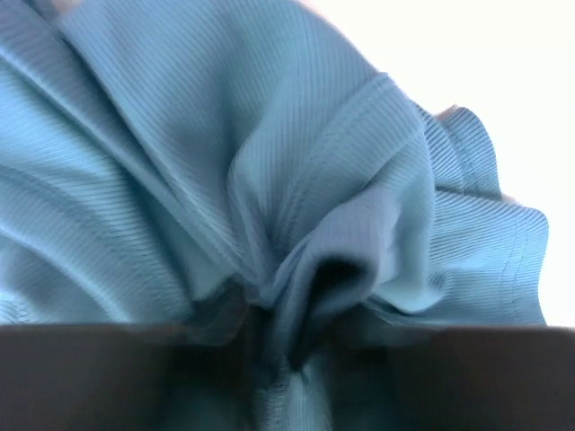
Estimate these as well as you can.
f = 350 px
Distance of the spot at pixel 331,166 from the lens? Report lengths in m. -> Roughly 0.109 m.
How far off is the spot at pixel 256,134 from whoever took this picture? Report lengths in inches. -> Roughly 4.4 in.
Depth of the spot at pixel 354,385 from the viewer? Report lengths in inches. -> Roughly 1.9 in.
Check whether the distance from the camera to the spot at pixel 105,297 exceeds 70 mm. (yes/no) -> Yes.
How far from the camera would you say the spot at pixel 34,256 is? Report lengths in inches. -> Roughly 4.7 in.
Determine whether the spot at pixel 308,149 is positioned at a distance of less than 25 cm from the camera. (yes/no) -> Yes.
